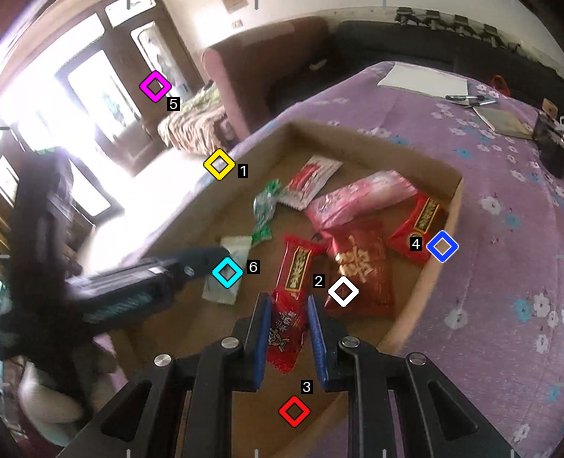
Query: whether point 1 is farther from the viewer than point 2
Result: yes
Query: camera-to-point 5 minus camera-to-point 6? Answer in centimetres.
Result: 193.3 cm
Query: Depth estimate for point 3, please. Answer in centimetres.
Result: 11.1 cm
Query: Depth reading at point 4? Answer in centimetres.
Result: 12.1 cm
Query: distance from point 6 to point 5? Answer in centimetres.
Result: 312.6 cm
